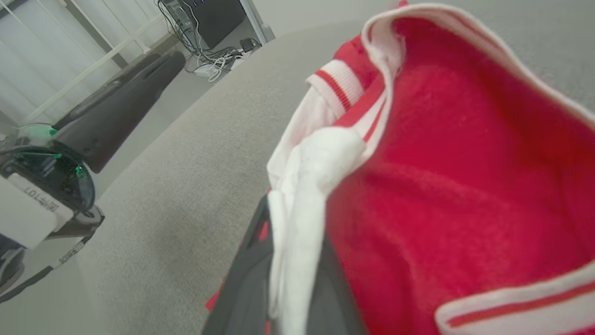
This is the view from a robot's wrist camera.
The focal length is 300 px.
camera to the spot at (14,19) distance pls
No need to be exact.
About 84 in from the camera.

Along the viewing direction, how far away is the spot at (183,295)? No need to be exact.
Depth: 8 in.

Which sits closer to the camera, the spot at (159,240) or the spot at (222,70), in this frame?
The spot at (159,240) is nearer the lens.

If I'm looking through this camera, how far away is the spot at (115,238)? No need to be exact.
I'd estimate 12 in.

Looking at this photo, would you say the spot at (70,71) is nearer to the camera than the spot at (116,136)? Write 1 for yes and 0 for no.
0

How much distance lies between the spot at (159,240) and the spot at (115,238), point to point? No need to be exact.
3 in or so.

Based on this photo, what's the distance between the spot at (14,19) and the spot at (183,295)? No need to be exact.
Close to 122 in.

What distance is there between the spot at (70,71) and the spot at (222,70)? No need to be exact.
69 in

